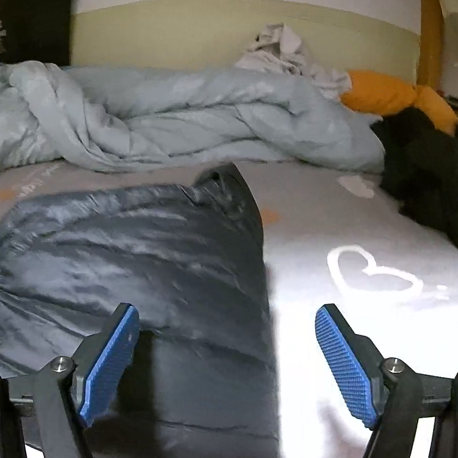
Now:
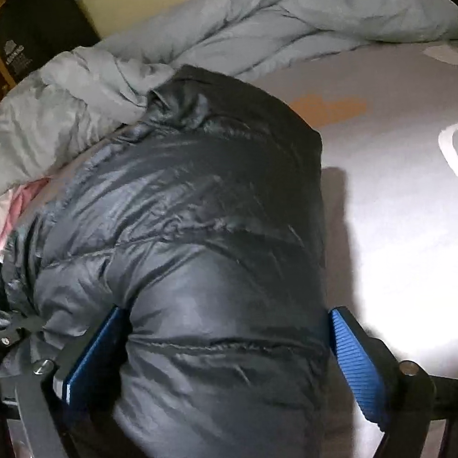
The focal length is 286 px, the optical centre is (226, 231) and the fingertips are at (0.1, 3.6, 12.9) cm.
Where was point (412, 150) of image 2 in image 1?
[307, 259]
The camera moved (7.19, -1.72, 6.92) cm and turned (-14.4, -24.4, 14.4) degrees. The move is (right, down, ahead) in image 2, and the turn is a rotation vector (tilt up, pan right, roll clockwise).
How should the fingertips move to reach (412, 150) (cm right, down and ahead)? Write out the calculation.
In image 1: (307, 259)
Lens distortion: too large to triangulate
Depth by eye ≈ 21.9 cm
Right of the camera ≈ 17.3 cm
Down from the camera ≈ -7.6 cm
From the fingertips = (right, down, depth) − fingertips = (17.3, -7.6, 21.9) − (0.1, 3.6, 12.9) = (17.2, -11.2, 9.0) cm
Between the fingers? no
